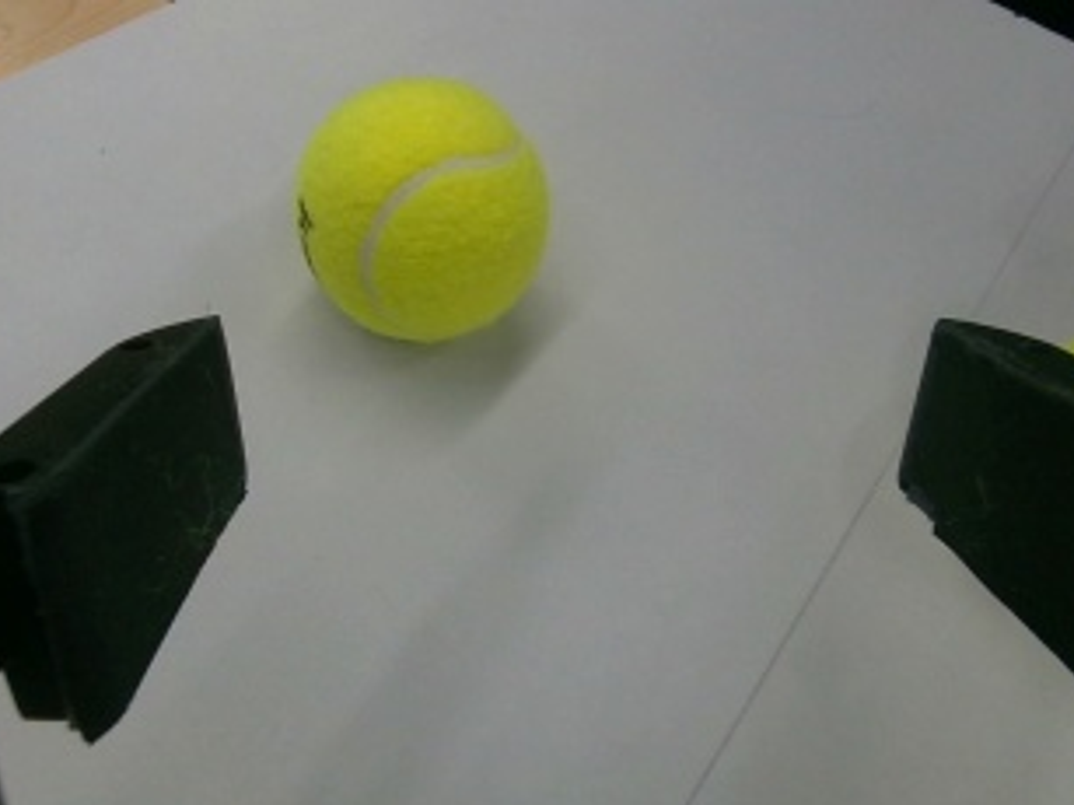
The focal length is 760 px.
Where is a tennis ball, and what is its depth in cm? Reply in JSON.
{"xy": [425, 197], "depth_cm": 17.0}
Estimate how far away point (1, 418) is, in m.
0.189
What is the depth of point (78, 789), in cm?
15.1
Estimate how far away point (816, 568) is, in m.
0.199
